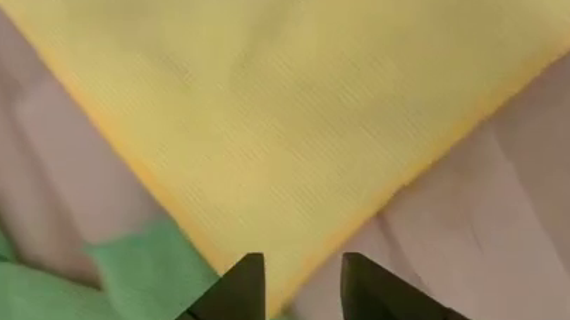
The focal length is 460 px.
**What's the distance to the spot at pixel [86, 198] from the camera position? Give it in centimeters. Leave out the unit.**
21.1

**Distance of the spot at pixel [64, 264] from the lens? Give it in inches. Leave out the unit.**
8.6

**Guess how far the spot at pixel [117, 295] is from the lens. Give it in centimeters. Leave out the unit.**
17.5

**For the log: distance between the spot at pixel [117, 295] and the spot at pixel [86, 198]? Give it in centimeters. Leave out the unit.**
5.8

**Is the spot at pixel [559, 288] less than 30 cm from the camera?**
Yes.

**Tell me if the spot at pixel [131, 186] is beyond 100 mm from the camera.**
Yes.

